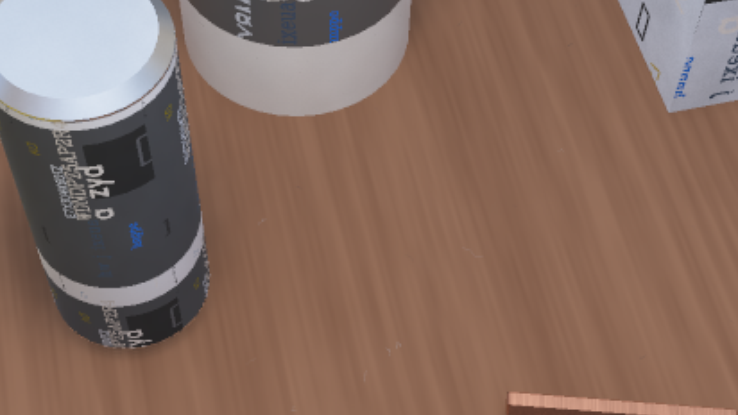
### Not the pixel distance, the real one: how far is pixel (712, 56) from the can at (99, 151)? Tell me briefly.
Straight-line distance, pixel (712, 56) to the can at (99, 151): 241 mm.

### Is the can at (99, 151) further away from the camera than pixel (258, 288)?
no

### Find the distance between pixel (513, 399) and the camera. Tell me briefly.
Pixel (513, 399) is at a depth of 461 mm.

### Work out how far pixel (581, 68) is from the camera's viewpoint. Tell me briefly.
Pixel (581, 68) appears at a camera distance of 549 mm.

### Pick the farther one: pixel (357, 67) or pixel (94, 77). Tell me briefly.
Checking pixel (357, 67) against pixel (94, 77), the farther from the camera turns out to be pixel (357, 67).

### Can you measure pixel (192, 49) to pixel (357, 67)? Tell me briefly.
The direct distance between pixel (192, 49) and pixel (357, 67) works out to 65 mm.

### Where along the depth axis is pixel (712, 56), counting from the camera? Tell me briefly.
Looking through the camera, pixel (712, 56) is about 513 mm away.

